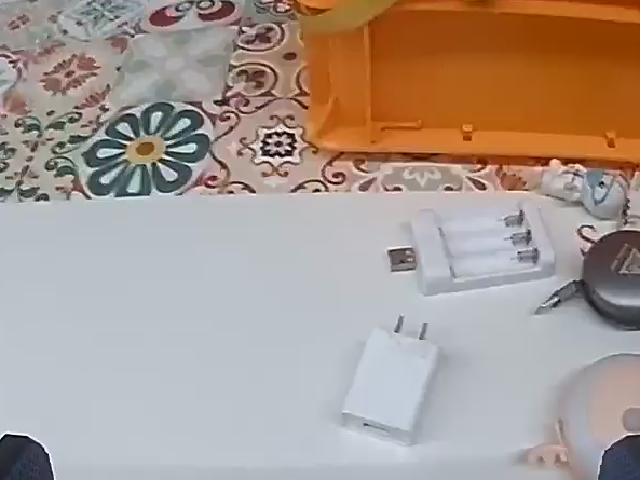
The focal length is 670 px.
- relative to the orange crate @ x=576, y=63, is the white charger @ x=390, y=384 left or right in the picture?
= left
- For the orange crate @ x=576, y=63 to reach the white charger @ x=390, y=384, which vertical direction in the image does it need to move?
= down
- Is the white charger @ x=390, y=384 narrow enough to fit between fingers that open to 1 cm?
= No.
